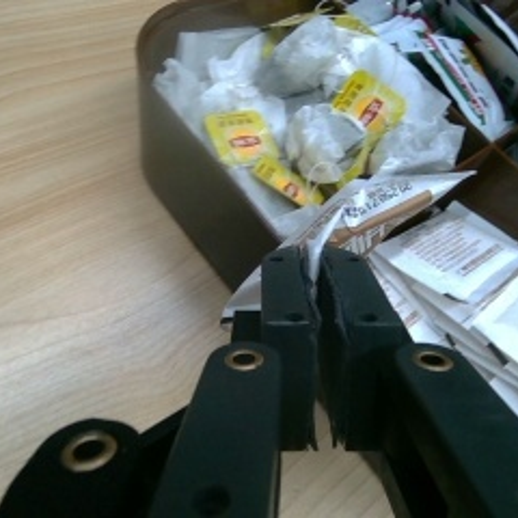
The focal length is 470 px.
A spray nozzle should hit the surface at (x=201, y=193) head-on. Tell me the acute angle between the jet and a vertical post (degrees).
Roughly 90°.
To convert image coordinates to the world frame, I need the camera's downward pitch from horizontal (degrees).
Roughly 59°.
